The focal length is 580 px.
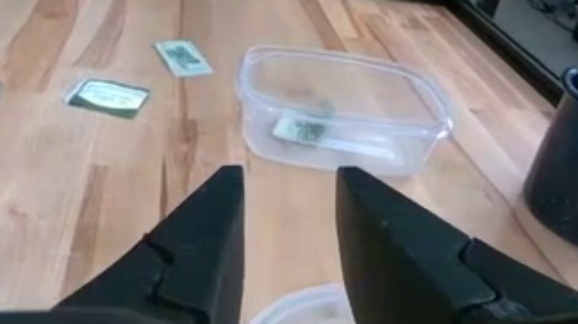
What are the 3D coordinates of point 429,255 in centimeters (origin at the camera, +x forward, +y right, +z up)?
(7.5, 1.7, -1.1)

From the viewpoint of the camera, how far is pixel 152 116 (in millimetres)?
408

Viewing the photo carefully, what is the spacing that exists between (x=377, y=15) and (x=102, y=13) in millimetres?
326

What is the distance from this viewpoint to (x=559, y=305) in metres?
0.06

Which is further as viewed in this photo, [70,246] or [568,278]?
[568,278]

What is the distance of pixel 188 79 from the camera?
0.47 m

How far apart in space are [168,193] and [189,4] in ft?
1.08

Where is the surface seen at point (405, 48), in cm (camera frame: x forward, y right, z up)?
(61.3, 12.2, 12.0)

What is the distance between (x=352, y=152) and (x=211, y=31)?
0.784 feet

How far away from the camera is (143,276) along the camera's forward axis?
66 millimetres

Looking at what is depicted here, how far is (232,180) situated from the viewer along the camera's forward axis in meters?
0.10

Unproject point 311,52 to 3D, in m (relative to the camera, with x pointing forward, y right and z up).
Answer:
(0.542, 0.020, 0.103)

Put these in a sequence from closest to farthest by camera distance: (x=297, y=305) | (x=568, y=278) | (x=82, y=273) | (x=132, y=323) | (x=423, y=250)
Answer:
(x=132, y=323) → (x=423, y=250) → (x=297, y=305) → (x=82, y=273) → (x=568, y=278)

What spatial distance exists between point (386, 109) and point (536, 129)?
0.445 feet

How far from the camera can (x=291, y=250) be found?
1.063ft

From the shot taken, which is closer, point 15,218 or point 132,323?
point 132,323

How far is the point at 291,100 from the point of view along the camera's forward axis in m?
0.46

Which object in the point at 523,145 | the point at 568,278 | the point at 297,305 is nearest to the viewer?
the point at 297,305

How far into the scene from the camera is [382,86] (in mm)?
507

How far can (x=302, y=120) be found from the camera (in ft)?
1.21

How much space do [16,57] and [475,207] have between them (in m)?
0.36

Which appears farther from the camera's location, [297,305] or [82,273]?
[82,273]

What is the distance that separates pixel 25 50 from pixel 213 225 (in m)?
0.44
